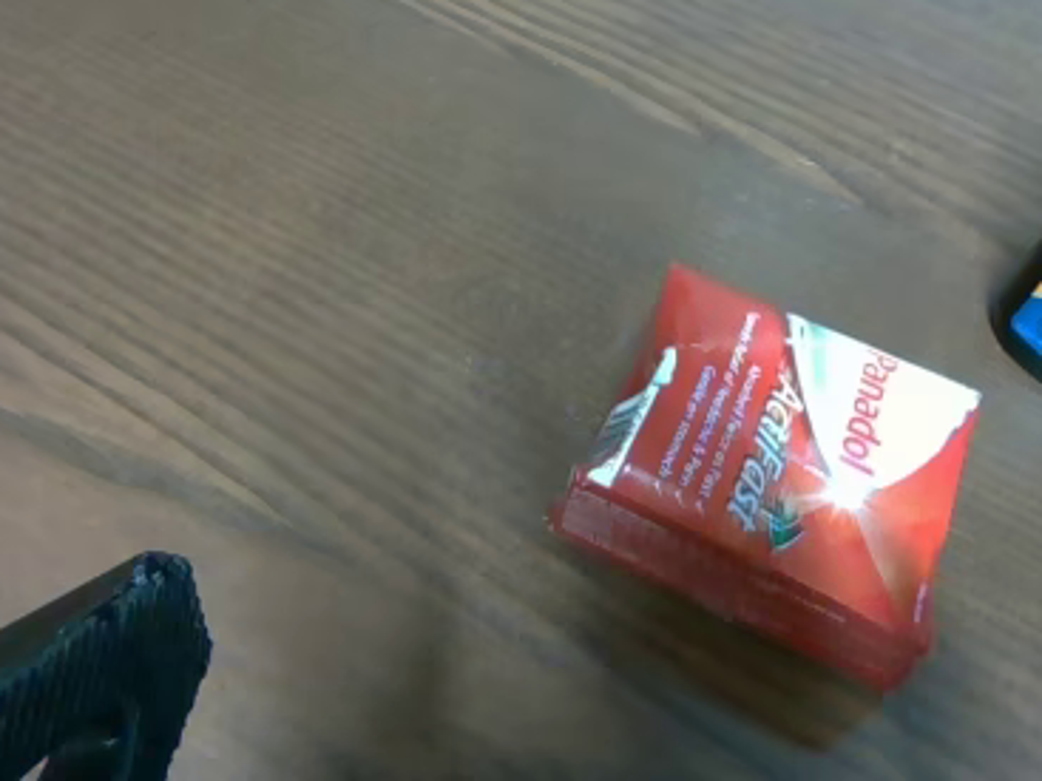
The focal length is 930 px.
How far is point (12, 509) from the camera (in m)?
0.207
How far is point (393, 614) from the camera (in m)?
0.206
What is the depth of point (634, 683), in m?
0.205
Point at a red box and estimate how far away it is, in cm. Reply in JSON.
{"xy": [765, 481], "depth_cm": 20.3}
